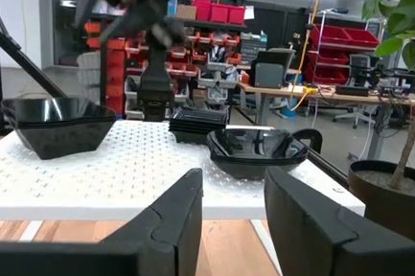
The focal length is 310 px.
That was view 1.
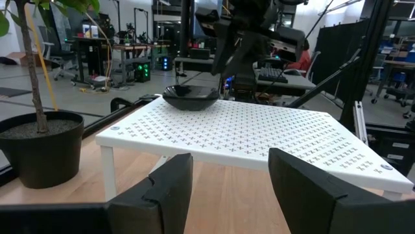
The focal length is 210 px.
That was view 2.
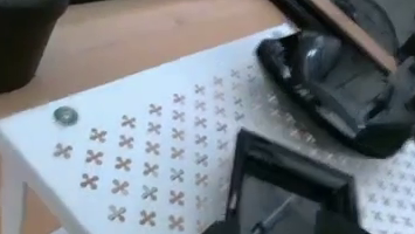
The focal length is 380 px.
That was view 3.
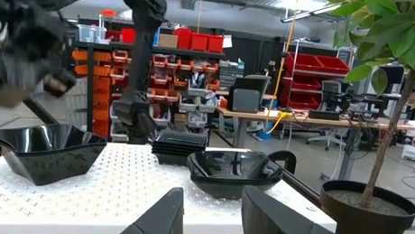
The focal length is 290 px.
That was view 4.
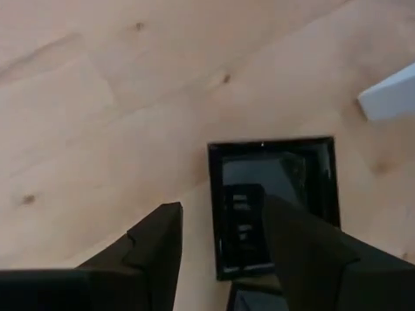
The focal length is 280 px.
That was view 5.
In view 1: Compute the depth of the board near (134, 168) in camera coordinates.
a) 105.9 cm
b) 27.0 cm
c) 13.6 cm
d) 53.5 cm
b
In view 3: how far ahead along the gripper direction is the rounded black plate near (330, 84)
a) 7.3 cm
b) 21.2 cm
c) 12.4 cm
c
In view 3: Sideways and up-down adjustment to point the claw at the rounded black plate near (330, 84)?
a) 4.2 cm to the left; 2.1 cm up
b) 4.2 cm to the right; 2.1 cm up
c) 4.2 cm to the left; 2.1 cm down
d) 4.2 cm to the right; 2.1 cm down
b
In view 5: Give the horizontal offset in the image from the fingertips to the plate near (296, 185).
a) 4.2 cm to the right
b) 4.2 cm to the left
a
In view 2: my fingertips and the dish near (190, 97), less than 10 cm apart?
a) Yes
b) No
b
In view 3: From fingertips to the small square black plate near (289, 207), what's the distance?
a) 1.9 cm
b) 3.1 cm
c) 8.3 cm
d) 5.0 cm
d
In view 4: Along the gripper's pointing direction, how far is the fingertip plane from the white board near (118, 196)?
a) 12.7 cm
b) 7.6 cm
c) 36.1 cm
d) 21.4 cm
a
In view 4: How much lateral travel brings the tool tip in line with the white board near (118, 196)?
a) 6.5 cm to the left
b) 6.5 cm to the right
a
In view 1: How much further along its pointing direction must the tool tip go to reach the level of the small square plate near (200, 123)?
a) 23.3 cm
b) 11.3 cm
a
